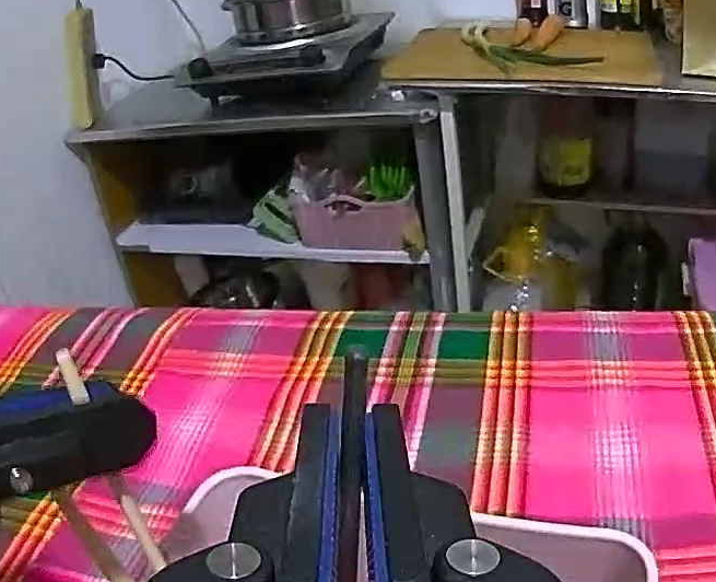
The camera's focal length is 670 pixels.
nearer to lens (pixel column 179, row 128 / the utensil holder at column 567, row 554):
utensil holder at column 567, row 554
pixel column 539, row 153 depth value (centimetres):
132.8
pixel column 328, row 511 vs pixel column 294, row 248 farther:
pixel column 294, row 248
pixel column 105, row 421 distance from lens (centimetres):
14.4
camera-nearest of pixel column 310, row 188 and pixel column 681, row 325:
pixel column 681, row 325
